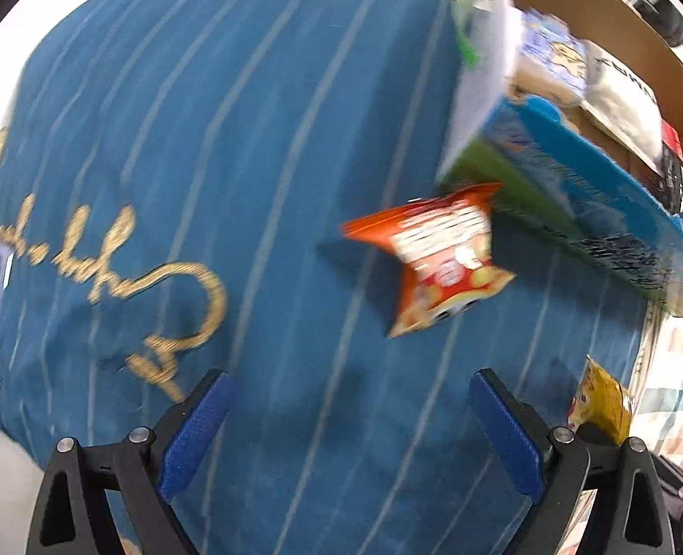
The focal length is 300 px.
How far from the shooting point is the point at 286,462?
0.176 metres

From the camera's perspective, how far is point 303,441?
0.178m

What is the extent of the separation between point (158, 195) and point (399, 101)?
6.92 inches

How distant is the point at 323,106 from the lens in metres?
0.178

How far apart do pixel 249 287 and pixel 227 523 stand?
0.657 feet

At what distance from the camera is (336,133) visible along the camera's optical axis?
178mm

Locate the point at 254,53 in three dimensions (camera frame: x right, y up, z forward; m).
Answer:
(-0.067, 0.169, 0.176)

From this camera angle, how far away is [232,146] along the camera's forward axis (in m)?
0.177

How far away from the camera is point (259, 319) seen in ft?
0.580

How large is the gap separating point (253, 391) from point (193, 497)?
0.124 meters

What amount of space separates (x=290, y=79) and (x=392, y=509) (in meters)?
0.319

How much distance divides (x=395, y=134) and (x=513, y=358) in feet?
0.553

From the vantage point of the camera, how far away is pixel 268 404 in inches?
6.93

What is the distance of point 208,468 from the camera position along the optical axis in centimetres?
17.7

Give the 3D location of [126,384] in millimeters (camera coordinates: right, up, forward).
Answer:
(-163, -79, 176)

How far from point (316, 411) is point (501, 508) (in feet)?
0.614

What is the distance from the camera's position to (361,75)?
17.7cm

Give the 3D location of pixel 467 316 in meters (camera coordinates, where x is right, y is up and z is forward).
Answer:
(0.079, -0.025, 0.179)
